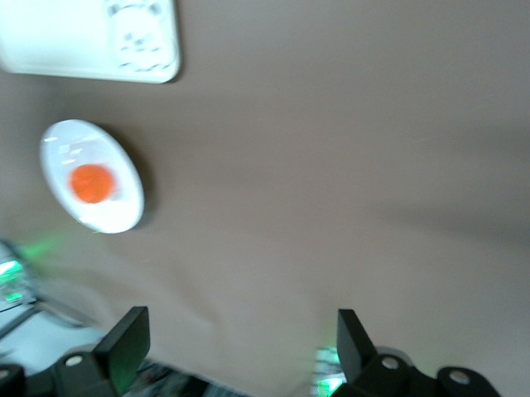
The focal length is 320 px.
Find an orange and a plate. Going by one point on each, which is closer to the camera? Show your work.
Orange: pixel (92, 184), depth ≈ 57.3 cm
Plate: pixel (113, 215), depth ≈ 63.1 cm
Comparison: 57.3 < 63.1
Closer to the camera: orange
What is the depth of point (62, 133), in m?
0.58
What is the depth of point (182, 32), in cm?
44.0
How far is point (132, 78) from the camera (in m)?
0.50
